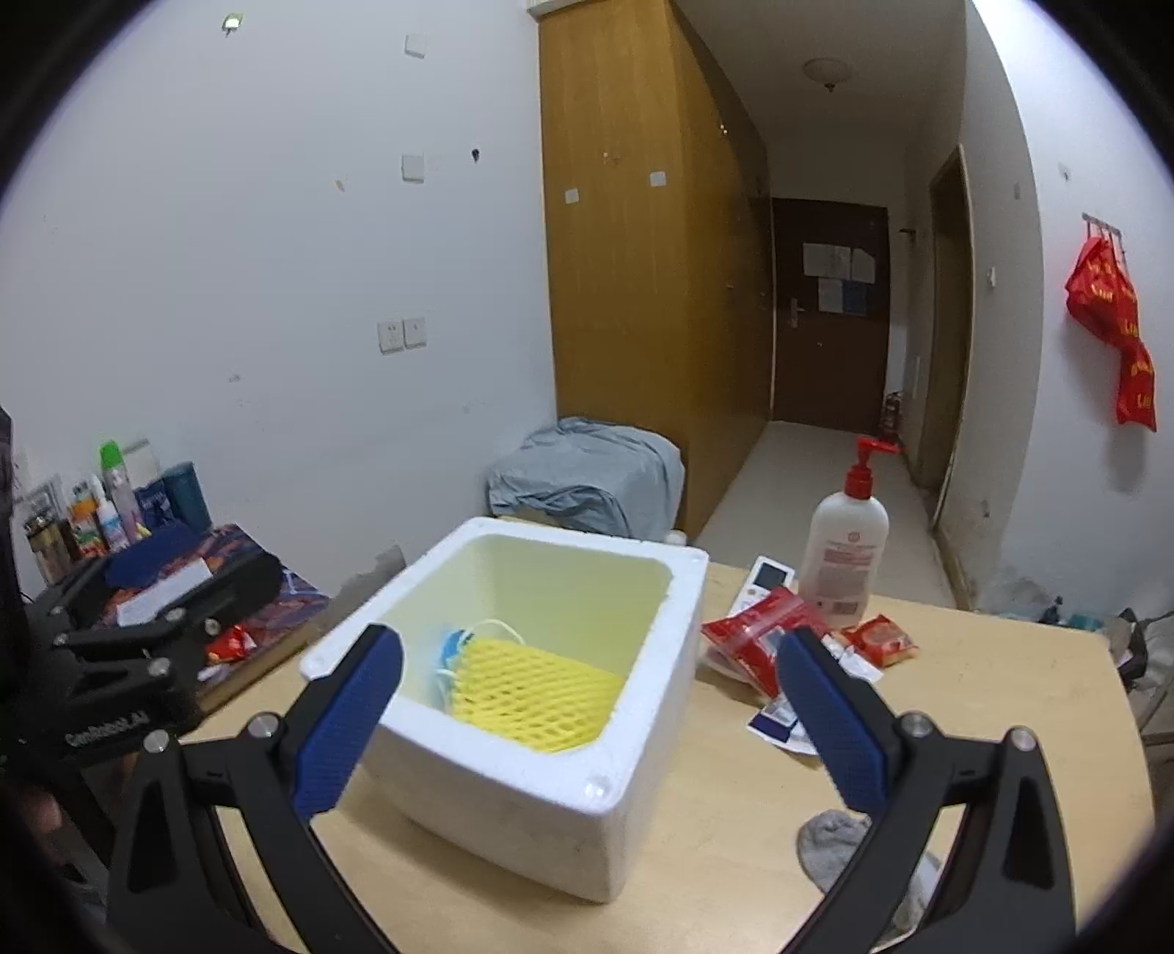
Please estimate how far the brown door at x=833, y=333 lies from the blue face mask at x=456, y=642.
Just about 399.9 centimeters.
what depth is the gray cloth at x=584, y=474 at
Close to 148.5 centimeters.
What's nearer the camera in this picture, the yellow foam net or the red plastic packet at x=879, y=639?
Going with the yellow foam net.
